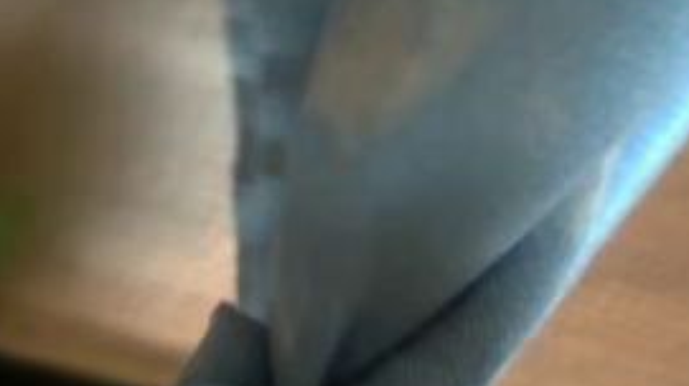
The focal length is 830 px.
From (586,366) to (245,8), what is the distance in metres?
0.13

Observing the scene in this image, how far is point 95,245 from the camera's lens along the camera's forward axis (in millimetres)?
199

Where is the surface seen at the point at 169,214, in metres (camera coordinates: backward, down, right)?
(-0.193, 0.005, -0.042)

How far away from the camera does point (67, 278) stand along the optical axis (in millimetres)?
207

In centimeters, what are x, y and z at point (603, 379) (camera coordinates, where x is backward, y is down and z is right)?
(-22.9, 5.0, 6.9)

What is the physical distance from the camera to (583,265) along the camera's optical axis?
7.98 inches

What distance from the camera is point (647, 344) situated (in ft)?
0.72

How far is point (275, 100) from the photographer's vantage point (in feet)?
0.57

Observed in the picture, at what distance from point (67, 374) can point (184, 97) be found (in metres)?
0.10

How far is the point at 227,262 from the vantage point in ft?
0.67

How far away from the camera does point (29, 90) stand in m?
0.17

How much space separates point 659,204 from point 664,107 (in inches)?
1.15

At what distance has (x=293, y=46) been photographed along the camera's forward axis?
6.49 inches

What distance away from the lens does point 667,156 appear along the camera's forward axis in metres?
0.18

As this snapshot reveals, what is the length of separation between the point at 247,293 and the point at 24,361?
71 millimetres

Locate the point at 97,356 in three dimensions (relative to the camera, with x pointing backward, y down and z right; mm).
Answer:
(-226, 45, -68)
